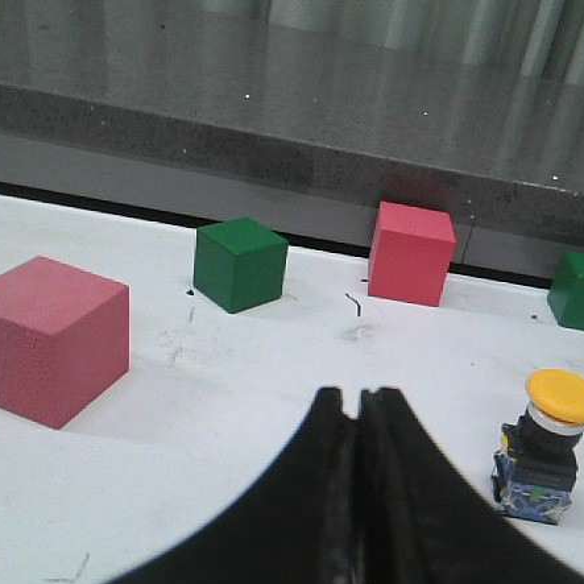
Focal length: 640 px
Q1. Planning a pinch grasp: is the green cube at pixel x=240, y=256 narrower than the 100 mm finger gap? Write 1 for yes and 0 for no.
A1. 1

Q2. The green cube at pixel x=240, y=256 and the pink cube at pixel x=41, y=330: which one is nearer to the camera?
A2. I'd say the pink cube.

